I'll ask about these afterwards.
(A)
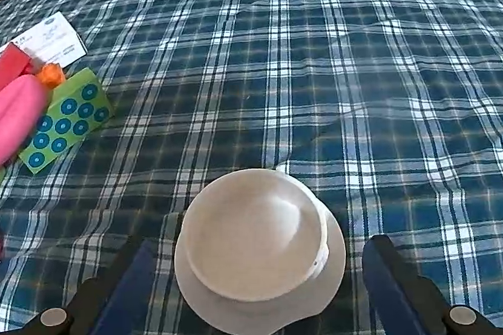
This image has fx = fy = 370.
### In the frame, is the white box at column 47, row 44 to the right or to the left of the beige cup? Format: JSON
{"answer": "left"}

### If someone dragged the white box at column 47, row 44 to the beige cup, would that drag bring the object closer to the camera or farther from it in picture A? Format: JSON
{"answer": "closer"}

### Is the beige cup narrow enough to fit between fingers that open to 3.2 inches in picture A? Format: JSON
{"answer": true}

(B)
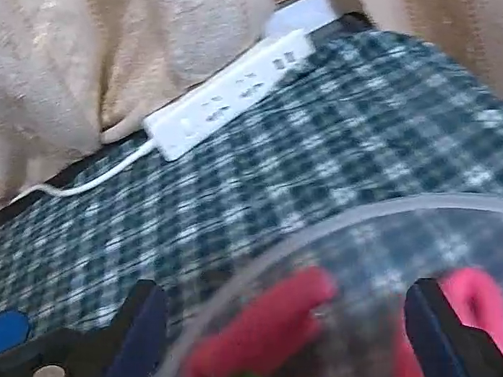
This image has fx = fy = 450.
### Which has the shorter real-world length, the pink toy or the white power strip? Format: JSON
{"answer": "pink toy"}

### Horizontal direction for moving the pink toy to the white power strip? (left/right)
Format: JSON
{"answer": "left"}

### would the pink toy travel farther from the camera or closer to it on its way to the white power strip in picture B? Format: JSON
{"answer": "farther"}

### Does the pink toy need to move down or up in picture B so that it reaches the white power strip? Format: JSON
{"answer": "up"}

